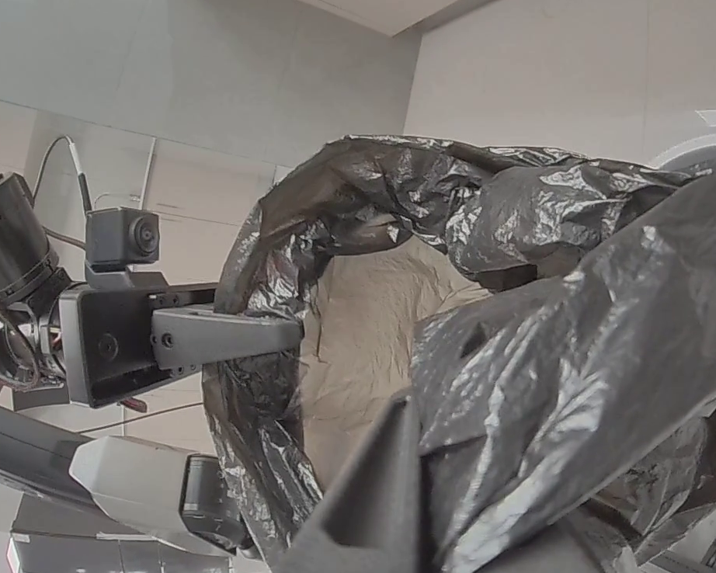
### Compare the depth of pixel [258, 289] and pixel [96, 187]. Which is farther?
pixel [96, 187]

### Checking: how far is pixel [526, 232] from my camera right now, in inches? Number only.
4.3

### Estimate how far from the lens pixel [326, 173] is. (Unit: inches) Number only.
7.5

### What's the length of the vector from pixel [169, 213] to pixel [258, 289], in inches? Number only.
92.4

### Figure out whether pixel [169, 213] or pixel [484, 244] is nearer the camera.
pixel [484, 244]

